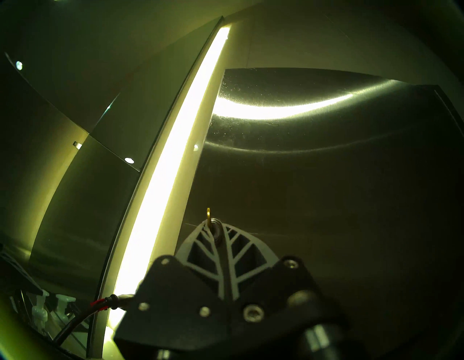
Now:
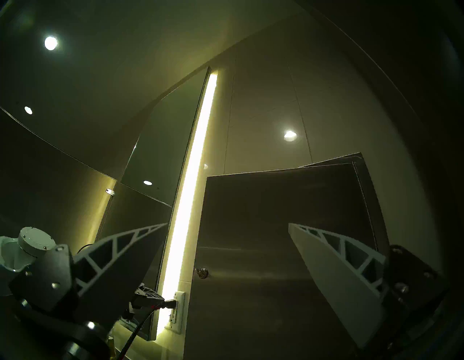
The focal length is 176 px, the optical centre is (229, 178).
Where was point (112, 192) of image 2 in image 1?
[79, 147]
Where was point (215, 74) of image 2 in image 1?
[228, 27]
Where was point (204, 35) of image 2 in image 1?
out of view
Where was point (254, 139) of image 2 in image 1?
[287, 66]
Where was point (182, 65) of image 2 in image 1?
[190, 20]
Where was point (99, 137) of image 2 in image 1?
[82, 97]
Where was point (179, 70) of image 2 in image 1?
[185, 24]
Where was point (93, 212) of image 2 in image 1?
[54, 167]
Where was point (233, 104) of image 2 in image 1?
[253, 42]
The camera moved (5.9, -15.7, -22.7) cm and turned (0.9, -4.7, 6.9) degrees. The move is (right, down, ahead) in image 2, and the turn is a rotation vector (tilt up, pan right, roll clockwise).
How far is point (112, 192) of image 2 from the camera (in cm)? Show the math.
Same point in image 1: (79, 147)
Lens distortion: too large to triangulate
Depth by eye ≈ 113.7 cm
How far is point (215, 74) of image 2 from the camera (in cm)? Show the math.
Same point in image 1: (228, 27)
Lens distortion: too large to triangulate
Depth by eye ≈ 114.8 cm
